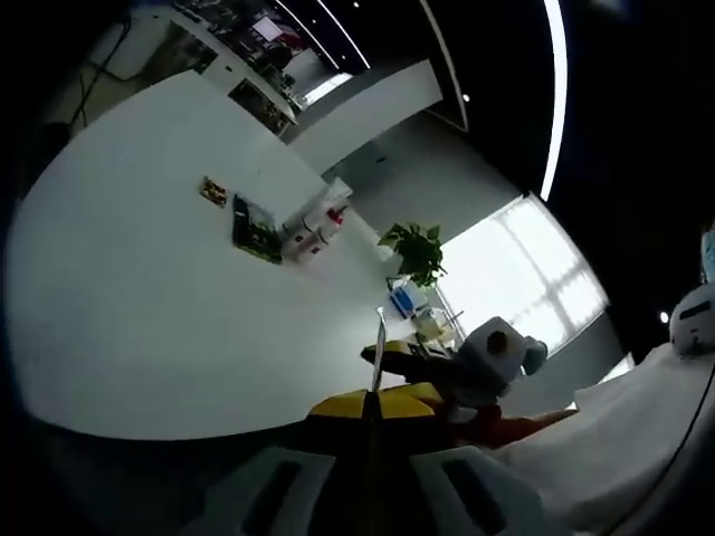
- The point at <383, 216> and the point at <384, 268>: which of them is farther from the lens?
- The point at <383, 216>
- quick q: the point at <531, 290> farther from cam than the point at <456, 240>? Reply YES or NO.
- NO
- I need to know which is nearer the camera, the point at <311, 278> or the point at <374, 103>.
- The point at <311, 278>
